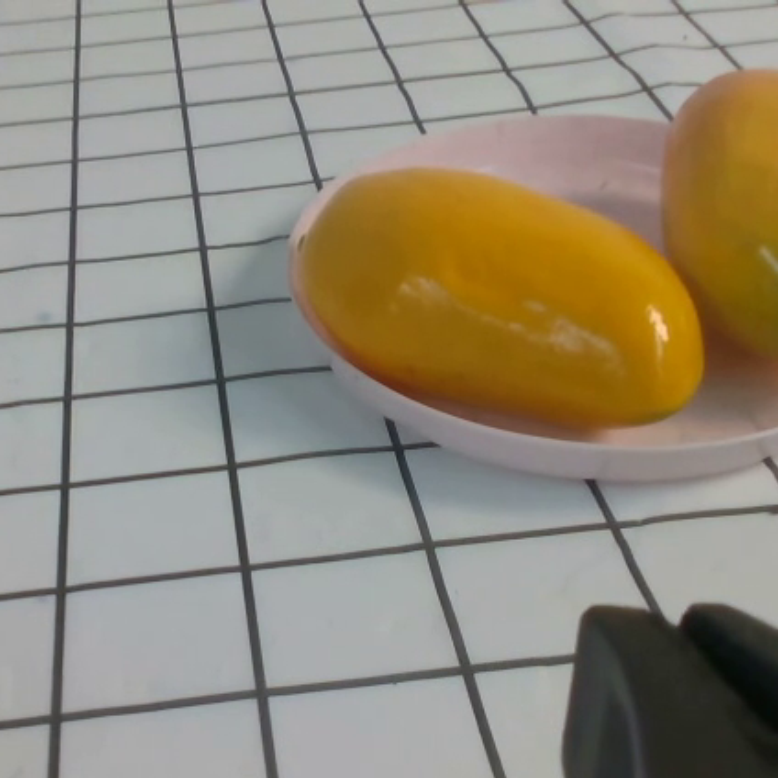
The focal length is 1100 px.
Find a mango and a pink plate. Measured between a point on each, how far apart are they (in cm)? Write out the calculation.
Mango: at (472, 288), depth ~ 29.1 cm
Pink plate: at (753, 408), depth ~ 31.2 cm
Offset in the image plane ~ 8.8 cm
Depth offset = 31.2 - 29.1 = 2.1 cm
Distance = sqrt(offset in the image plane**2 + depth offset**2) = sqrt(8.8**2 + 2.1**2) = 9.0 cm
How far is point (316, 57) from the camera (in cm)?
52.1
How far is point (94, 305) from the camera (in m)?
0.382
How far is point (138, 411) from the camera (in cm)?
33.7
